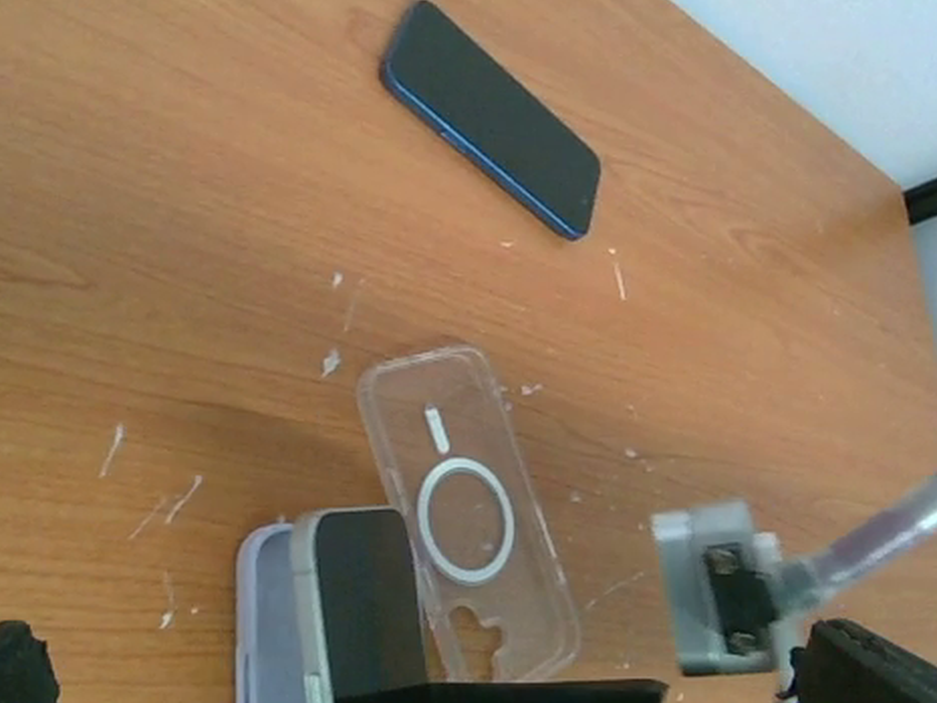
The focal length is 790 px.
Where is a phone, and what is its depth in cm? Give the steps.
Location: (438, 67)
Opposite edges: (396, 33), (591, 210)
Span in pixels = √((591 − 396)² + (210 − 33)²) = 263 px
Actual span ≈ 14.7 cm
Distance from the camera = focal length × actual span ÷ span in pixels = 790 × 14.7 ÷ 263 = 44.2 cm
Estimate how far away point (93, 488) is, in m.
0.26
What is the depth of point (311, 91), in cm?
36.2
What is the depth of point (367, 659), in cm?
22.2
